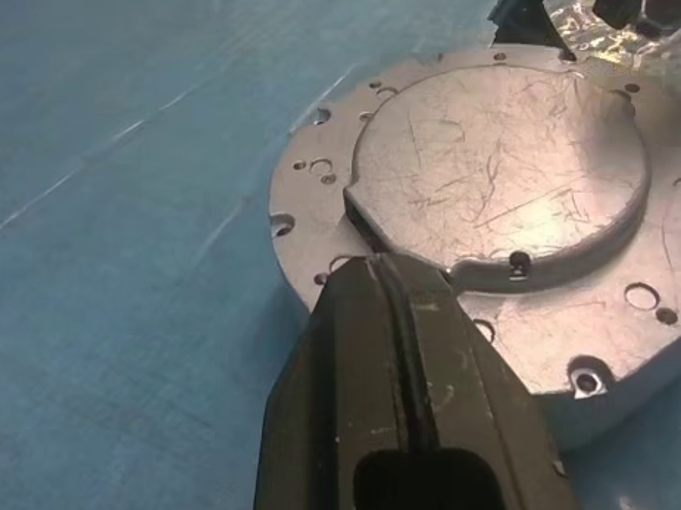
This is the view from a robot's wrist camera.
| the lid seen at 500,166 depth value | 11.8 centimeters |
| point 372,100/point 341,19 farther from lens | point 341,19 |
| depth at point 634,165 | 11.4 centimeters |
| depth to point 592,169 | 11.5 centimeters |
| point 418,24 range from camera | 28.5 centimeters |
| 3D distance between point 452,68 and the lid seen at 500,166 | 4.1 centimeters |
